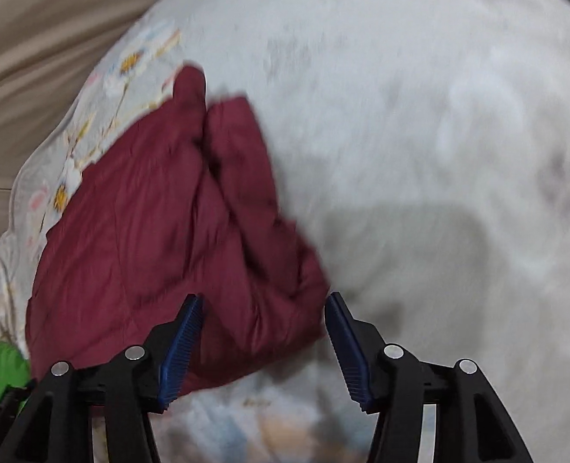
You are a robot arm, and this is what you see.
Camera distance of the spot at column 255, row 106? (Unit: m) 0.204
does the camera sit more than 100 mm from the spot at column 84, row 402 no
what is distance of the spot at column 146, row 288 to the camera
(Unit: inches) 5.4
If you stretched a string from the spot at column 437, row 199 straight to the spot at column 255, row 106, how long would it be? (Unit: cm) 15.6
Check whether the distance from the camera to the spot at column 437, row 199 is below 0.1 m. no
